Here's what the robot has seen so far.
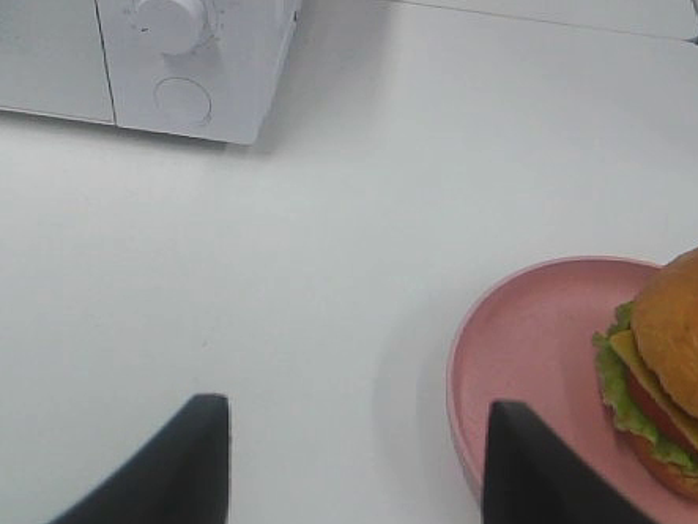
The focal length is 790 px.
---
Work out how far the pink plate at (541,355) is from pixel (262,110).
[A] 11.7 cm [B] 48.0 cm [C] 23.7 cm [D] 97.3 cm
C
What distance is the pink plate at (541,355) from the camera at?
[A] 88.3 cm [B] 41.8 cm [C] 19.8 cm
B
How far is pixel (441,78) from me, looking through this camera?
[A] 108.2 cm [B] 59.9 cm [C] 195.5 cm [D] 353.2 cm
B
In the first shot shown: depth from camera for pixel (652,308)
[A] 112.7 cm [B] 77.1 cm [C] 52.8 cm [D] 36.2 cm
D
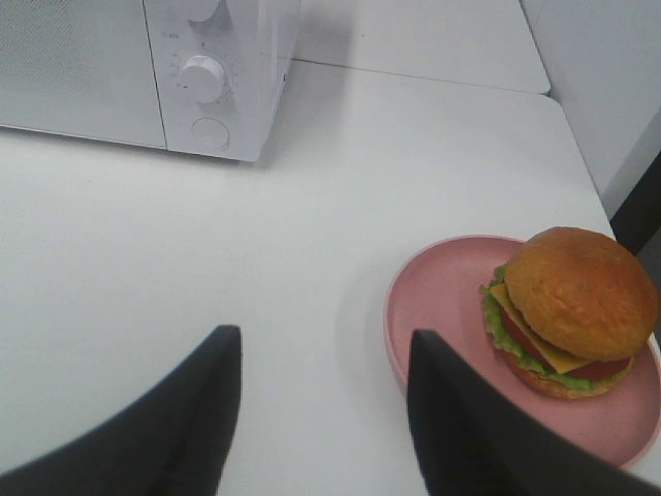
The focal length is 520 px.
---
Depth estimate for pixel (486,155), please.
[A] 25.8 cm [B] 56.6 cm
B
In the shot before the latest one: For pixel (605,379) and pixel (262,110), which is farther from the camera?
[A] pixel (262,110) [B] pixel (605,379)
A
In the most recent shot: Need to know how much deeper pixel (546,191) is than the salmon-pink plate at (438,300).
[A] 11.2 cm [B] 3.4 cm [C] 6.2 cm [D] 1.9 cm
A
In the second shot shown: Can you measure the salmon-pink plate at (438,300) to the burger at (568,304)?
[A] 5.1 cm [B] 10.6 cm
B
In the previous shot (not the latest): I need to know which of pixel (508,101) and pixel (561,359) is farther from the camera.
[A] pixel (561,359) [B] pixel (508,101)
B
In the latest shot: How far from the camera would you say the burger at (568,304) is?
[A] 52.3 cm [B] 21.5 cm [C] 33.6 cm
C
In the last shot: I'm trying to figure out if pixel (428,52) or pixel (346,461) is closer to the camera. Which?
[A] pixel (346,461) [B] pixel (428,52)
A
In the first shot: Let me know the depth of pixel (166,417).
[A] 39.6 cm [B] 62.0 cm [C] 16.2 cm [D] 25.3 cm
A
